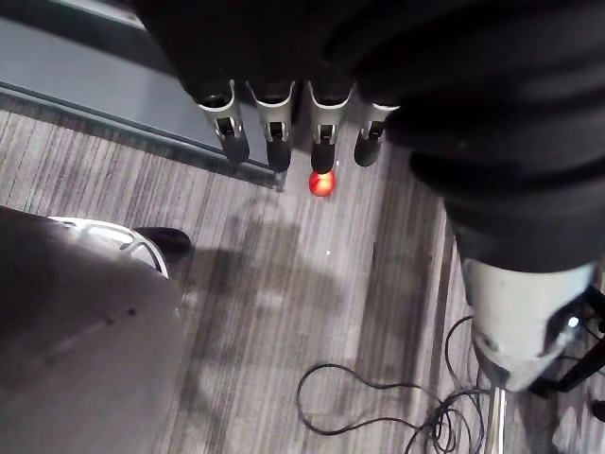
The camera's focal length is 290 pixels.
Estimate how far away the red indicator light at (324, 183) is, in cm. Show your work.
True span ≈ 5.3 cm
Endpoints: (309, 183), (335, 183)
Apparent span = 335 - 309 = 26 px
Distance = focal length * true span / apparent span = 290 * 5.3 / 26 = 59.1 cm
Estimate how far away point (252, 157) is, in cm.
47.4
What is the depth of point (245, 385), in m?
0.564
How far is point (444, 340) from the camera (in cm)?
70.7
